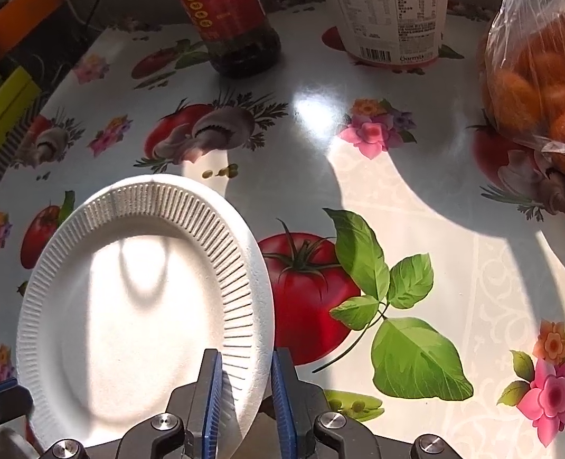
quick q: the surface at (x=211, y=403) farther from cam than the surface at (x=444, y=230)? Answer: no
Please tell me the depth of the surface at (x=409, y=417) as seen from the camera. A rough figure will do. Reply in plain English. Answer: Its depth is about 11 cm.
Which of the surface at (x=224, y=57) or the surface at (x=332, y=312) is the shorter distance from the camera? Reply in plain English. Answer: The closer one is the surface at (x=332, y=312).
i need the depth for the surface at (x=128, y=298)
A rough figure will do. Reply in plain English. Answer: Estimated at 15 cm.
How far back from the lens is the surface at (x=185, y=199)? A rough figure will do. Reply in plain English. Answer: 16 cm or so.
